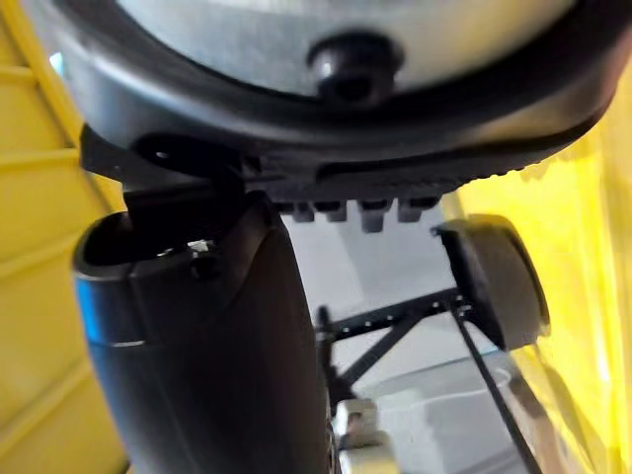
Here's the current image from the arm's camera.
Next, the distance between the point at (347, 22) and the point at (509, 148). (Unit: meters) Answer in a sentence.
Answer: The estimated distance from the point at (509, 148) to the point at (347, 22) is 0.044 meters.
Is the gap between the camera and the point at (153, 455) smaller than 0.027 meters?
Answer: Nope.
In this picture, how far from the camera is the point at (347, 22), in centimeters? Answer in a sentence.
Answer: The point at (347, 22) is at a depth of 4.4 centimeters.
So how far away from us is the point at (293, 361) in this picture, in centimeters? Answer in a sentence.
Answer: From the lens, the point at (293, 361) is about 6.9 centimeters away.
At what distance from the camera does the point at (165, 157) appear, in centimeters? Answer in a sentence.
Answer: The camera is separated from the point at (165, 157) by 6.4 centimeters.
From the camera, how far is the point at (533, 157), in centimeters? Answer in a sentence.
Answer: The distance between the lens and the point at (533, 157) is 6.8 centimeters.
